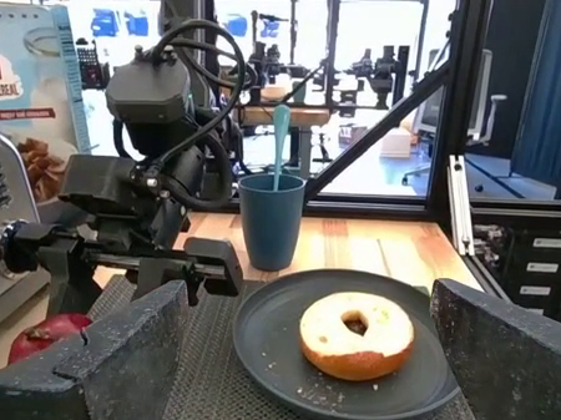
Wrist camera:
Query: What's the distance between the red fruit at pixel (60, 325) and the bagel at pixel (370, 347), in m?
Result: around 0.219 metres
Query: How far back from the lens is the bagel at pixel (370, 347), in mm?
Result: around 311 millimetres
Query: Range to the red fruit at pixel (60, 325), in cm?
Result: around 24.9 centimetres
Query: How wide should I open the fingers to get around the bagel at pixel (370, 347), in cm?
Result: around 9.1 centimetres
